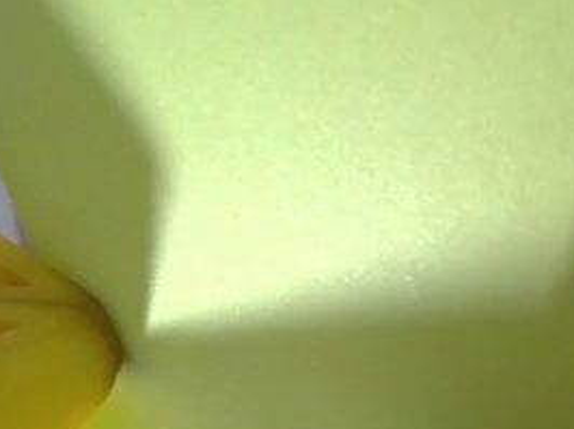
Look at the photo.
Depth of the sheet at (365, 87) from the viewer, in cm? Round it. 8 cm
Camera-to-point (234, 190) range, in cm? Round it. 10 cm
In this image, is point (424, 22) over 3 cm away from the camera? Return a boolean. true
How much distance lies between the sheet at (365, 87) and point (309, 1), point to point, in cm? Round it. 1 cm
What's the z-distance of point (7, 378) from the camera, in cm? Round it. 12 cm
is the camera less than 5 cm away from point (406, 63)
Return a boolean. false
What's the depth of point (454, 229) in this frame, in cm? Round it. 7 cm
